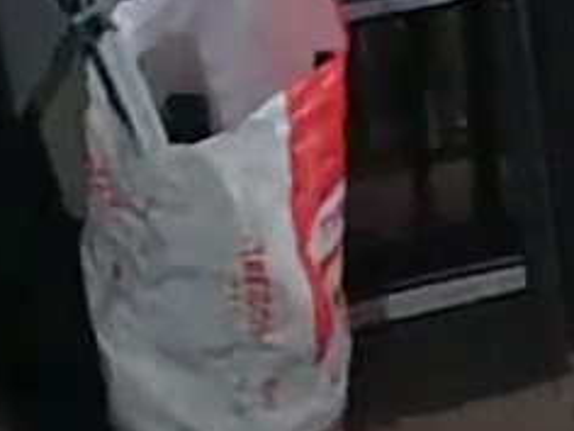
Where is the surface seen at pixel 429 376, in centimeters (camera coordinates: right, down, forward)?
(23.5, 26.7, 228.5)

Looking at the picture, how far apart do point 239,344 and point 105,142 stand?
0.287m

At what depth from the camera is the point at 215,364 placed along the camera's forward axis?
1582 millimetres

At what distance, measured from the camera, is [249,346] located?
1.571 meters

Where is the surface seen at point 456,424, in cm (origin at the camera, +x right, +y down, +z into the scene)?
(25.0, 31.0, 204.0)

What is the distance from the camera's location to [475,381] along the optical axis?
2316mm

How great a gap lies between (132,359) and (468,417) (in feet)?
2.093

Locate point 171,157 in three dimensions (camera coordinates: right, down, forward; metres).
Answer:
(-0.116, -0.059, 1.377)

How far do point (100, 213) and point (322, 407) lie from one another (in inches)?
14.78

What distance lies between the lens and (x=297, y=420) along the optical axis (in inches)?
66.23

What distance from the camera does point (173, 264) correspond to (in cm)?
143.3

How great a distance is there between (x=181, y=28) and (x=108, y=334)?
37.3 cm

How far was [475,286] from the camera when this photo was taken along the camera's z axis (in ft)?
7.317

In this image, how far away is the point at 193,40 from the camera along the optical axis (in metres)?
1.612

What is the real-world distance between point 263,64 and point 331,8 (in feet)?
0.427

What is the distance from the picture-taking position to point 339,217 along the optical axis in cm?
160.4

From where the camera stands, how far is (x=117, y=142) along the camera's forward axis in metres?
1.408
